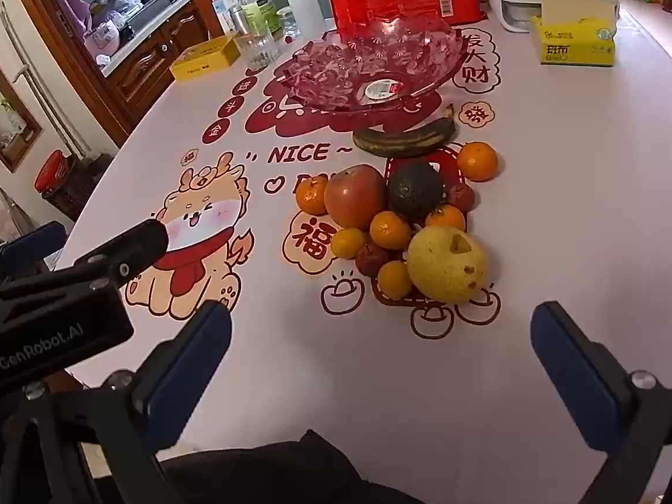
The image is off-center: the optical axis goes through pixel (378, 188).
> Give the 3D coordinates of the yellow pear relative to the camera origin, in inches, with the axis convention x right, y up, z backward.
2.1, -2.0, -10.9
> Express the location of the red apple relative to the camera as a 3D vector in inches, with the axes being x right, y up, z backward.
-1.0, 0.1, -13.9
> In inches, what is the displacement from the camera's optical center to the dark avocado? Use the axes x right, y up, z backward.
1.3, 0.3, -13.5
